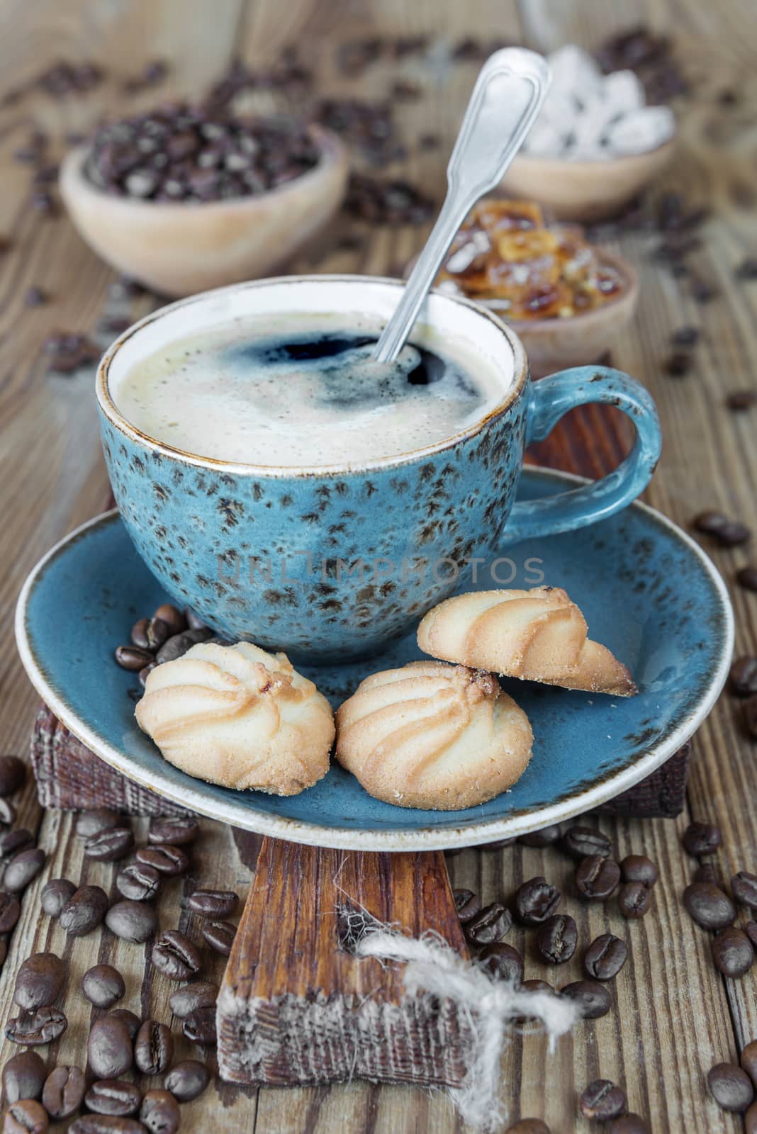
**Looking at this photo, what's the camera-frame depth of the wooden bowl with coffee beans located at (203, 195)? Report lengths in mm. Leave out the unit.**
619

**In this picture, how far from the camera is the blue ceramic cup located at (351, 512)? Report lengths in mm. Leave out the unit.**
369

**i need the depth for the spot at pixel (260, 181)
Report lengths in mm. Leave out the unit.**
628

